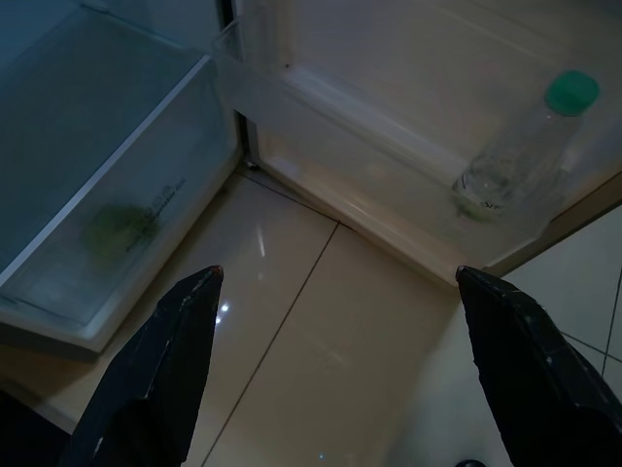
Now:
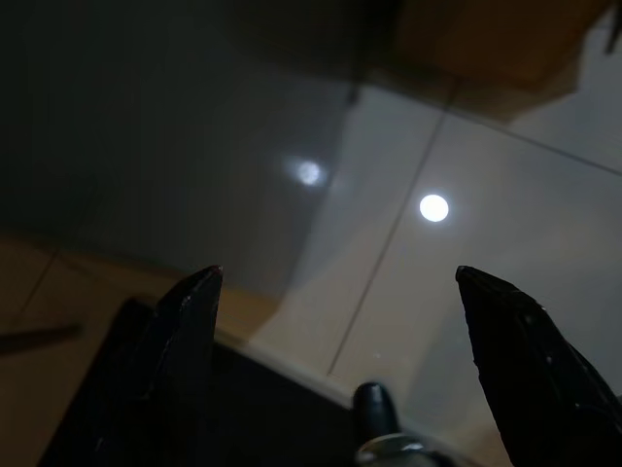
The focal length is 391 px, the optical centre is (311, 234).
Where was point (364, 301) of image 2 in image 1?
[241, 400]
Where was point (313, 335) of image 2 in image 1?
hidden
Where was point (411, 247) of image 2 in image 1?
[292, 347]
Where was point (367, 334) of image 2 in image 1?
[240, 436]
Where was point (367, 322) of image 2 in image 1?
[241, 423]
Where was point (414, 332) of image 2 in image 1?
[287, 435]
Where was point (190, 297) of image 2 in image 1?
on the gripper
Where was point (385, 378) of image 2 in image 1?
out of view
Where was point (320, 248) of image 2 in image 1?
hidden
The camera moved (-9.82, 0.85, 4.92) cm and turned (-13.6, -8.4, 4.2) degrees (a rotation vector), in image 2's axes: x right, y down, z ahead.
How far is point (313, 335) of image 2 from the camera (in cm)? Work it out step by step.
Same point in image 1: hidden, so can't triangulate
Depth ≈ 69.1 cm
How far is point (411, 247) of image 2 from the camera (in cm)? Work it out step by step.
Same point in image 1: (292, 347)
Lens distortion: small
With the camera's turn undone = (292, 347) rotated by (13.6, 8.4, -4.2) degrees = (354, 250)
Parallax in x = 354 - 411 = -57 px
Pixels from centre = 354 - 311 = 43 px
Depth = (focal length × move right - pixels from centre × move ahead) / parallax = (391 × (-9.82) - 43 × 4.92) / (-57) = (-3839.62 - 211.56) / (-57) = -4051.18 / (-57) = 71.1 cm
